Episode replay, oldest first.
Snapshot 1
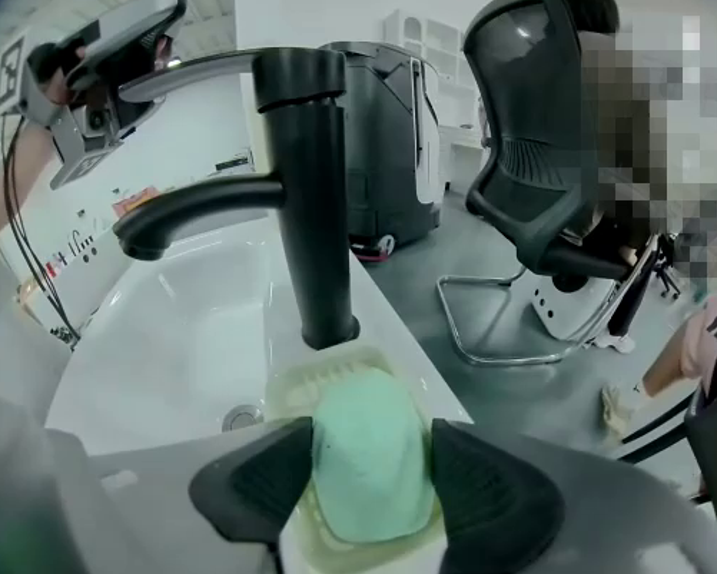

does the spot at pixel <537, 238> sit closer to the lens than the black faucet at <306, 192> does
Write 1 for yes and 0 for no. 0
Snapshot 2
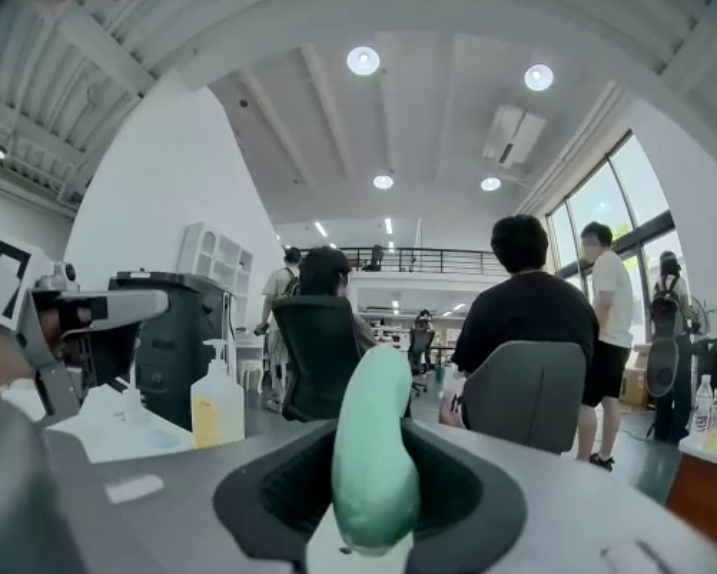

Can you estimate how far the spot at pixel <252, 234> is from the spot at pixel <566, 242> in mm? 7016
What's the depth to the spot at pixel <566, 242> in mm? 4180
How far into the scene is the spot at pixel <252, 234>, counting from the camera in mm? 3206
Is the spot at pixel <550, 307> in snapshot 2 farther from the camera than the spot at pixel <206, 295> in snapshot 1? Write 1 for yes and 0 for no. 1
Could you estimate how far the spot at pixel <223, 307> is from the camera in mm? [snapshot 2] 1149
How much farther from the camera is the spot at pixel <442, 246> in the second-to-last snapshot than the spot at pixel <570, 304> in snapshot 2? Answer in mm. 783
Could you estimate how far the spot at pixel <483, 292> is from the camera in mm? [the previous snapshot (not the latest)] 965
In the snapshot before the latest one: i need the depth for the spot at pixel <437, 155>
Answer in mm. 1118
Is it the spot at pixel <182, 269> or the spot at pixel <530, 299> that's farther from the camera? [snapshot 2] spot at pixel <182, 269>
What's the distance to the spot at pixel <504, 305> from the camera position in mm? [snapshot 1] 892
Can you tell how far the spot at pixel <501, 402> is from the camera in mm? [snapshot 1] 556
